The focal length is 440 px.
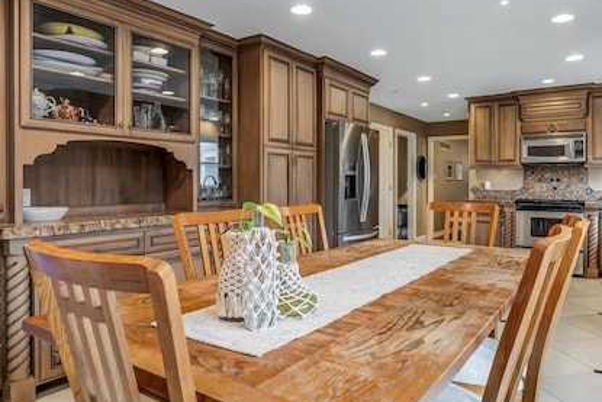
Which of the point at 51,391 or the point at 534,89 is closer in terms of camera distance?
the point at 51,391

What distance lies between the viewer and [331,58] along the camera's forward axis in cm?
412

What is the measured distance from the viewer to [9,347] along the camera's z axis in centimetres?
236

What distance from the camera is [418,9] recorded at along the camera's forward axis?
2.90 m

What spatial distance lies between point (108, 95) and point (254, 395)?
2514mm

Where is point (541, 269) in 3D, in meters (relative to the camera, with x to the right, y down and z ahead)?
(0.48, 0.13, 0.86)

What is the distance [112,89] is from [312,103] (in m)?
1.87

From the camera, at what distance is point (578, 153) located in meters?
5.15

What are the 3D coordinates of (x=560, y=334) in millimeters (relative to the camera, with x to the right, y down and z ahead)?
(1927, 982, 3231)

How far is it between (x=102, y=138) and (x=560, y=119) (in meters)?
5.15

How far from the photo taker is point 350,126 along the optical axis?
4.36 m

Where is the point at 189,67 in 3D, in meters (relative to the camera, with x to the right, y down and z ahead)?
(-0.82, -1.00, 3.27)

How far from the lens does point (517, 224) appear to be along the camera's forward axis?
545cm

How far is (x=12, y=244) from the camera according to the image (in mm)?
2290

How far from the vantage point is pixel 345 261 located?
79.6 inches

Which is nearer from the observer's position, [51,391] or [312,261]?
[312,261]

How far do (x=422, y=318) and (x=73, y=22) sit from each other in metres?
2.60

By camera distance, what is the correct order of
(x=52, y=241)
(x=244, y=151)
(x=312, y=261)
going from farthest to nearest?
(x=244, y=151), (x=52, y=241), (x=312, y=261)

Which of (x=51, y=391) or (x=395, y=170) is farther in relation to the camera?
(x=395, y=170)

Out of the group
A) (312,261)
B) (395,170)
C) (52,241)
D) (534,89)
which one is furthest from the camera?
(395,170)

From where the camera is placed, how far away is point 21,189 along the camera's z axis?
242 centimetres

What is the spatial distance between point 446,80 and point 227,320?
456 centimetres

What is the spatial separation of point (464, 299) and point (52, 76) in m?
2.50
